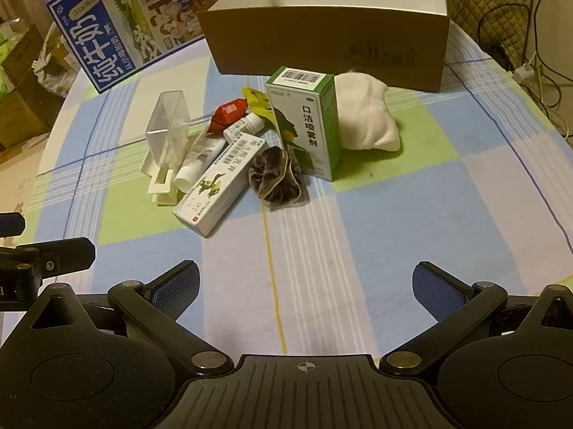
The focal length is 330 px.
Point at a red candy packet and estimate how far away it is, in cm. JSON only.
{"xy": [229, 113], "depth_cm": 40.0}
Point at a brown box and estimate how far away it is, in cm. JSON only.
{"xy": [329, 13], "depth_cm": 36.2}
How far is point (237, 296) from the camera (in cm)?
29.4
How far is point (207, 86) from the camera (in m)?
0.495
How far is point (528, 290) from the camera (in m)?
0.245
